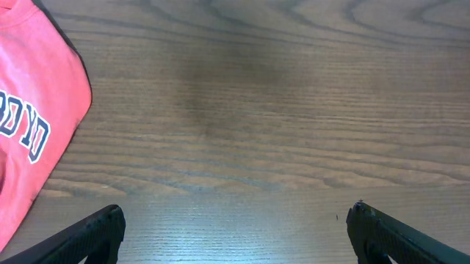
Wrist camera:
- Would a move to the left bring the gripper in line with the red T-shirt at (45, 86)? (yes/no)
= Yes
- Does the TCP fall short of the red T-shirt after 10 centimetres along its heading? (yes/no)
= Yes
